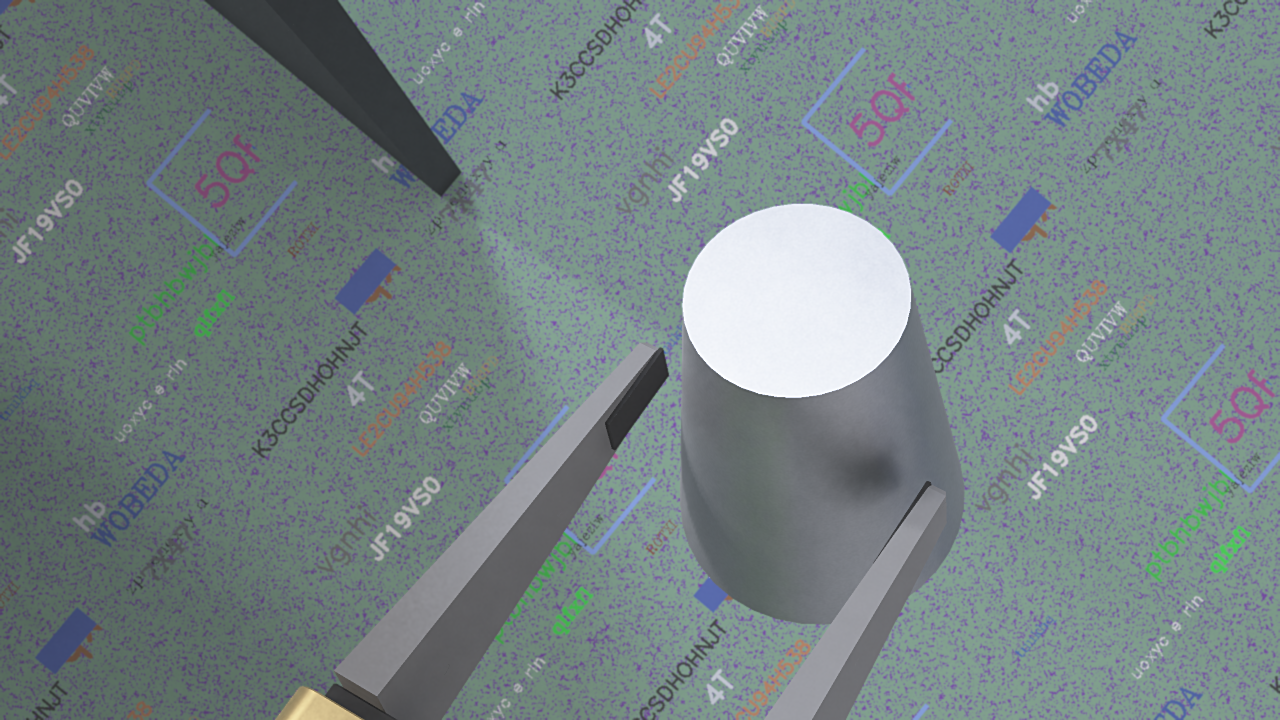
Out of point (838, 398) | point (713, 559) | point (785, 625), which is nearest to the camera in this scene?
point (838, 398)

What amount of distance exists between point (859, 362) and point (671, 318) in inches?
37.35

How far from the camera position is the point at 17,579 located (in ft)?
4.88

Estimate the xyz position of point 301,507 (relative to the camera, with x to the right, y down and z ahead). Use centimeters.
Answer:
(-20.7, 9.0, 148.7)

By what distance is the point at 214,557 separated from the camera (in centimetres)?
148.7

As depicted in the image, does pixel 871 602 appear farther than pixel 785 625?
No

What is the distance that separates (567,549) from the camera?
148.7cm

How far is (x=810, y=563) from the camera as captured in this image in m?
0.59

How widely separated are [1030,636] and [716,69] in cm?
39.8

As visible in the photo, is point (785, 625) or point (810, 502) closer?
point (810, 502)

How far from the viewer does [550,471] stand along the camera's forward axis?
0.58 meters

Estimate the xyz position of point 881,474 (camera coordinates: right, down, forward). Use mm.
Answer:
(57, 27, 572)

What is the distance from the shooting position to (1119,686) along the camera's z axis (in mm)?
1485

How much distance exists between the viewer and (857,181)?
1492 millimetres

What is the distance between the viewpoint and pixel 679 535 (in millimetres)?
1487

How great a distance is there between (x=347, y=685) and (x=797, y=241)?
0.476 ft

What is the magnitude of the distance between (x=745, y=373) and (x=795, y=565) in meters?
0.07

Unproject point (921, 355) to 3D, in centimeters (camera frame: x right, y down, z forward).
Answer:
(6.5, -0.1, 56.4)

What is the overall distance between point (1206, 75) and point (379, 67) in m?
0.65

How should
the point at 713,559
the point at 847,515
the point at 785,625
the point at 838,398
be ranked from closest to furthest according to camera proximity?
the point at 838,398
the point at 847,515
the point at 713,559
the point at 785,625

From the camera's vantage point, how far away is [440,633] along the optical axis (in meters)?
0.56

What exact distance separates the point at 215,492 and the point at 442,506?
5.49 inches

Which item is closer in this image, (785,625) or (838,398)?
(838,398)
